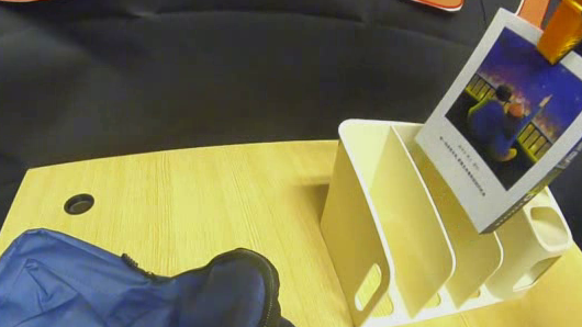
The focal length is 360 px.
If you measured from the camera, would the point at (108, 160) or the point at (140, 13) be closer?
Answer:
point at (140, 13)
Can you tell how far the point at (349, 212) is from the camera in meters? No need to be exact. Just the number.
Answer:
0.46
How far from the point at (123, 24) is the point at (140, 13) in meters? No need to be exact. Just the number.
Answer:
0.03
